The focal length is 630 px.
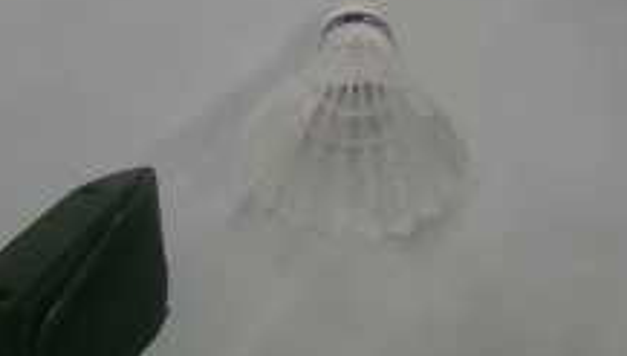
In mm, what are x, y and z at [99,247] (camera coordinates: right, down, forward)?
(-26, 8, 77)

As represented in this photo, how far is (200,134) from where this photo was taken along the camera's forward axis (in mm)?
207

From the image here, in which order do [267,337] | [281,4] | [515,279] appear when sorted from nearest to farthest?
[267,337] → [515,279] → [281,4]

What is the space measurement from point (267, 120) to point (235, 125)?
1.1 cm

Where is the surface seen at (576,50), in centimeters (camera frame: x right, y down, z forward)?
(11.0, -5.3, 25.4)

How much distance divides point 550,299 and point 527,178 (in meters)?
0.044

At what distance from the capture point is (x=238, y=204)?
0.650 feet

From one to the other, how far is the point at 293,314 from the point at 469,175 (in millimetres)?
80

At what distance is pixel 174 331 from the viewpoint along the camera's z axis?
0.581 ft

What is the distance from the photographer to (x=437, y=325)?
0.625 feet

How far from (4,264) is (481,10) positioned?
0.225 m

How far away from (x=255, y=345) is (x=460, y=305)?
0.212ft

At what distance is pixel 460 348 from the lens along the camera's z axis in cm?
18.8

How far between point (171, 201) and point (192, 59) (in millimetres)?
54

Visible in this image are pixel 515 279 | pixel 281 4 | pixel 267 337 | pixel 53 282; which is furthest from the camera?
pixel 281 4

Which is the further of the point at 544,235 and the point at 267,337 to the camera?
the point at 544,235

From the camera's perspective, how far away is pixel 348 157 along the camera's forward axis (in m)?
0.212

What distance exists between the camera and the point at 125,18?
8.76 inches

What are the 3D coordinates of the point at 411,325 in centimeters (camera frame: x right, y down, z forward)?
(3.0, 4.4, 18.9)

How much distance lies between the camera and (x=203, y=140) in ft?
0.675

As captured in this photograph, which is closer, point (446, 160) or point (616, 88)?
point (446, 160)

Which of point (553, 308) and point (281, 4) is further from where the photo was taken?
point (281, 4)

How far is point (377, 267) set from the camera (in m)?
0.196
